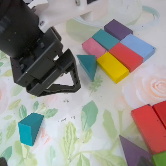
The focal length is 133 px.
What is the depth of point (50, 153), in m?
0.230
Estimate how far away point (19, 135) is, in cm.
26.5
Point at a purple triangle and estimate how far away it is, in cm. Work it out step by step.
Position in the image: (132, 153)
Edges: (126, 161), (150, 154)
Size in pixels = √((150 - 126)² + (161 - 154)²) = 25 px
Actual size ≈ 2.9 cm
Depth = focal length × actual size / size in pixels = 133 × 2.9 / 25 = 15.4 cm
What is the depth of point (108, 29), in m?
0.291
